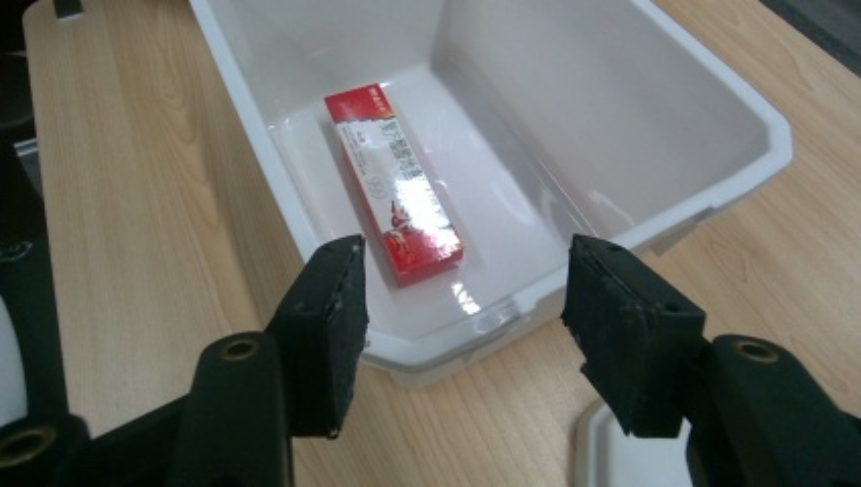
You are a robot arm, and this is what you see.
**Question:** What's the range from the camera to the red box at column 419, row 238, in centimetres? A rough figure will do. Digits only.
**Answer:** 25

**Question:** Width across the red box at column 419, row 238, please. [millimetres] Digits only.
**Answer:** 40

